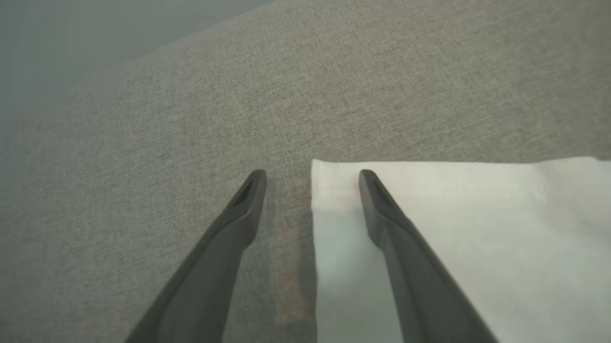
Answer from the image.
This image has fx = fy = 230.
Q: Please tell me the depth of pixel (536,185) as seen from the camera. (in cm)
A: Close to 9.6cm.
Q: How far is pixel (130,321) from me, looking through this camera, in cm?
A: Around 10.5cm.
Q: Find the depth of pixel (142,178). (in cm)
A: Somewhere near 12.8cm.
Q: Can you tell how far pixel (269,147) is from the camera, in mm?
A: It's about 122mm away.
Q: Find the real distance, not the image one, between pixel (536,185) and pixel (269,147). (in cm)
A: Looks like 12.2cm.
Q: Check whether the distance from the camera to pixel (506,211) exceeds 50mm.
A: yep
